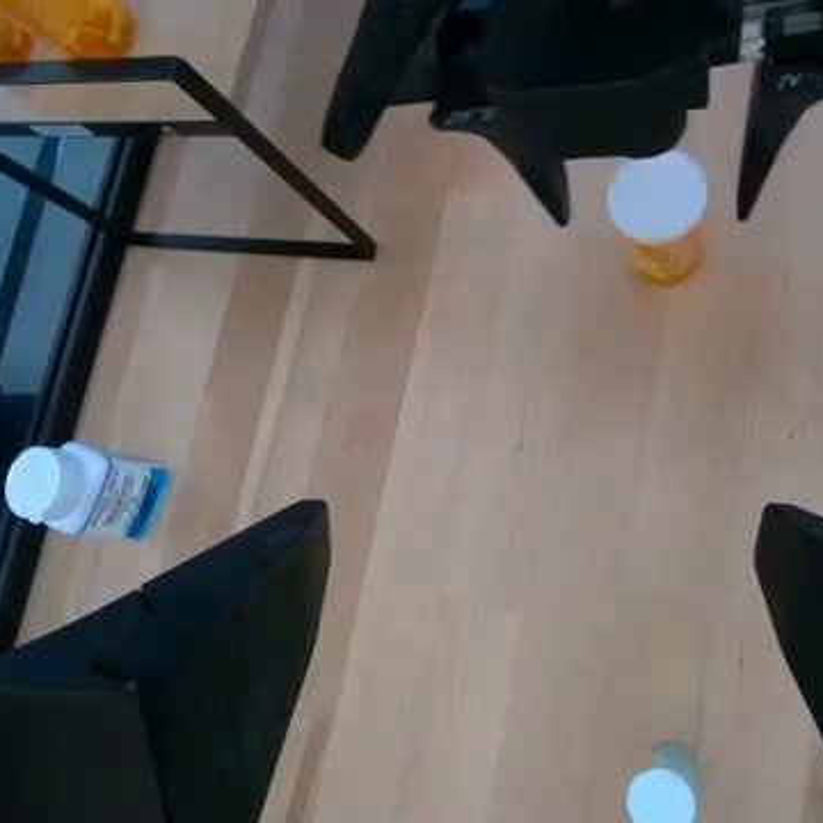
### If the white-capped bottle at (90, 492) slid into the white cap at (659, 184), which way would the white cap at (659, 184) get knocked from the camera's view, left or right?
right

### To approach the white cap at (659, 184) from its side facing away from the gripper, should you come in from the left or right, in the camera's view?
right

